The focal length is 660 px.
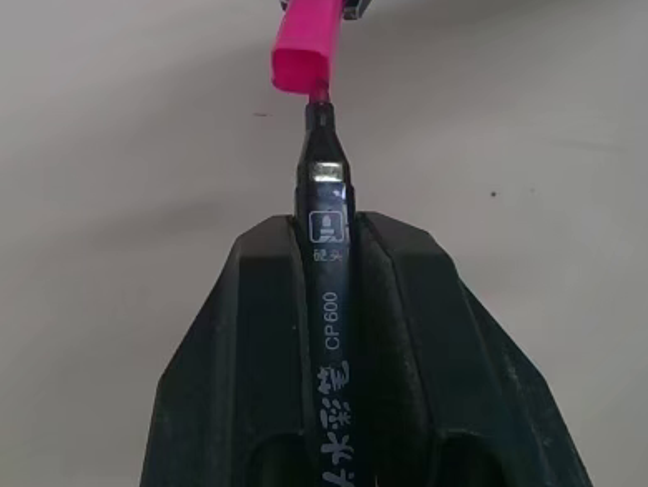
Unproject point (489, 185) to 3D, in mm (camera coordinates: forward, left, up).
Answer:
(235, -57, 21)

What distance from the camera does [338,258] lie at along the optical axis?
0.290ft

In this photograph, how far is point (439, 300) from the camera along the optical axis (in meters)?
0.073

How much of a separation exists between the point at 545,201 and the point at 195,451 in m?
0.192

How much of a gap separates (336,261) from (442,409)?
0.030 m

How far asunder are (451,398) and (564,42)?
23.5 centimetres

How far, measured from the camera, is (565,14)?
270mm

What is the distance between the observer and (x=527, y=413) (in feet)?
0.213

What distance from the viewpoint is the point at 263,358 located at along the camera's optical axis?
0.066 m

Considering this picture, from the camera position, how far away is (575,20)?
267 mm

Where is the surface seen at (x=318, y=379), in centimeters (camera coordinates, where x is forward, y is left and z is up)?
(7.8, 0.1, -1.6)

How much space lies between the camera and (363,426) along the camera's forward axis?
0.076 metres

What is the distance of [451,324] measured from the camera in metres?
0.070

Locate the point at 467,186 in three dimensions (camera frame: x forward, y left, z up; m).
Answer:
(0.236, -0.050, 0.020)

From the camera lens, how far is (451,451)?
0.062m
